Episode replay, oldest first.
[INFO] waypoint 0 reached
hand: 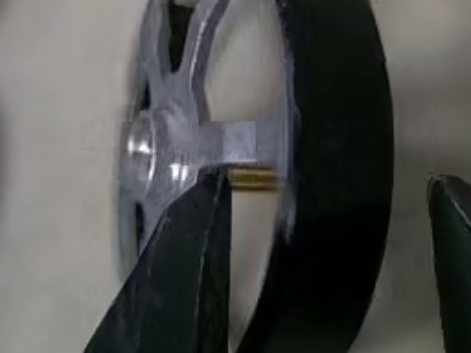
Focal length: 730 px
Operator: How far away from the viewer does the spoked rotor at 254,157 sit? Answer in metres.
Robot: 0.109 m.
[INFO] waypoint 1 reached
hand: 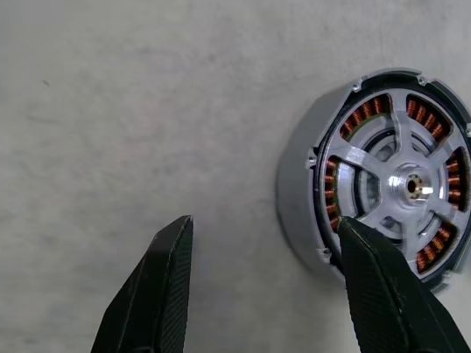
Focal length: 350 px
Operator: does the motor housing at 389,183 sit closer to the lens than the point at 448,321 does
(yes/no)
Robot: No.
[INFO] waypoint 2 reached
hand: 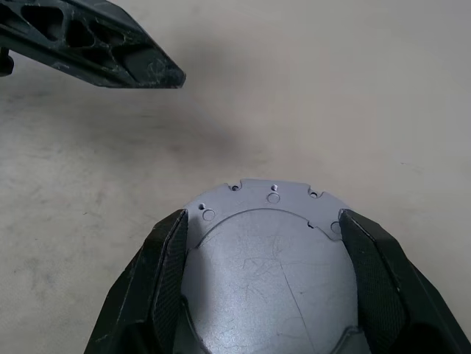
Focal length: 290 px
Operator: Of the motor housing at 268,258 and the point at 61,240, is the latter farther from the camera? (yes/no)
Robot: Yes.
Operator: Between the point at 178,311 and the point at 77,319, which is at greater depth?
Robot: The point at 77,319.
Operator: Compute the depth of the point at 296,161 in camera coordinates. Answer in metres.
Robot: 0.156 m.
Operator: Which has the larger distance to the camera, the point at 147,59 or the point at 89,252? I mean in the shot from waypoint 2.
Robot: The point at 89,252.
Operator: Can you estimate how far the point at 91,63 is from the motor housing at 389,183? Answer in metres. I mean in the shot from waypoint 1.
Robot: 0.108 m.
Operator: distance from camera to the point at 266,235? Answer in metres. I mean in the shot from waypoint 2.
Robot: 0.096 m.
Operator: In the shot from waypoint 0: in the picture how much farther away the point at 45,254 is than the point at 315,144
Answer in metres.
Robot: 0.109 m.
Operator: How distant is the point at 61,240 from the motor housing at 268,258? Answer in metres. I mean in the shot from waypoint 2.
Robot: 0.098 m.
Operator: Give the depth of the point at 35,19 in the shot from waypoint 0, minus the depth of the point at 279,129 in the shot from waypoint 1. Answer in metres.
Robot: 0.086 m.
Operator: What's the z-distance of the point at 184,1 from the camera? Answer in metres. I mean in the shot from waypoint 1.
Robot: 0.120 m.
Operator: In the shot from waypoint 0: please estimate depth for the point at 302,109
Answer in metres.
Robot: 0.083 m.
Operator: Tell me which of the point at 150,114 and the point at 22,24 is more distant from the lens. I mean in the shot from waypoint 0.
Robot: The point at 22,24.
